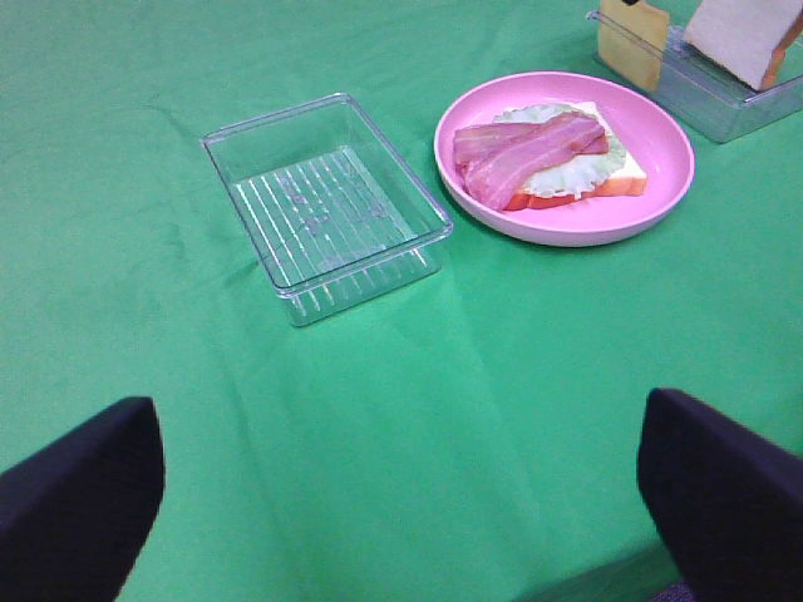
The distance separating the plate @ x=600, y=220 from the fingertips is 16.3 in.
